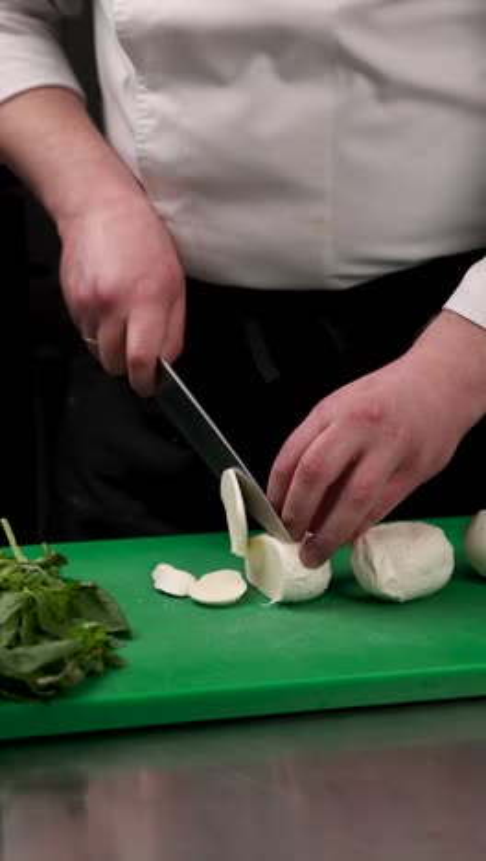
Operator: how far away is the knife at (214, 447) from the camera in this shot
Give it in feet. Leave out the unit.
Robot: 5.5
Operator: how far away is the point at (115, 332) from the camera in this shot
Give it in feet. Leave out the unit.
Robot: 5.7
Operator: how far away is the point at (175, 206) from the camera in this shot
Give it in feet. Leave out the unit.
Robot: 5.8
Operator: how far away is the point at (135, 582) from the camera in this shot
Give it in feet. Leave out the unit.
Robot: 5.5
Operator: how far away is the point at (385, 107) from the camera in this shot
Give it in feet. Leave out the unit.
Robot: 5.6
